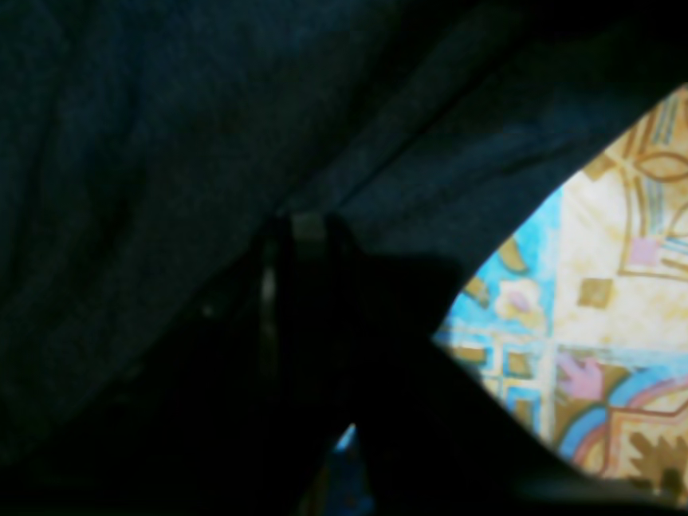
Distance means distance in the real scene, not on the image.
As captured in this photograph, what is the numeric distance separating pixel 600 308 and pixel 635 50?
56mm

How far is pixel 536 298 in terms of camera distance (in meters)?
0.100

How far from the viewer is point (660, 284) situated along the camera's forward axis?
10.2 cm

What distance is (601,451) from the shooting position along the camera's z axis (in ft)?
0.344

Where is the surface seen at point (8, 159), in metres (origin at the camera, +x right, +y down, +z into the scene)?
(-0.079, -0.023, 0.095)

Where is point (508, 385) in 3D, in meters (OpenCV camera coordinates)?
(0.038, 0.030, 0.104)

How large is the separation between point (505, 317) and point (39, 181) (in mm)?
112

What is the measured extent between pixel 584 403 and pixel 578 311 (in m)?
0.022

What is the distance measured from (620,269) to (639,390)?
1.13 inches

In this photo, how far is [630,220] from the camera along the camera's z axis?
0.325 feet

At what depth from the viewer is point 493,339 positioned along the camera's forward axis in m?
0.101

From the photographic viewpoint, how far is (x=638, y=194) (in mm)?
98

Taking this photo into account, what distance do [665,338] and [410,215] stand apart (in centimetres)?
6.4

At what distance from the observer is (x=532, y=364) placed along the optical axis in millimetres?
104

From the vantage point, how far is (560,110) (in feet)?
0.320

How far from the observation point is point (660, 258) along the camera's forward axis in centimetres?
10.1

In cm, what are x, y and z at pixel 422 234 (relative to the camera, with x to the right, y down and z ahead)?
(1.7, -0.5, 9.9)

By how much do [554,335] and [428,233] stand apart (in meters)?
0.037
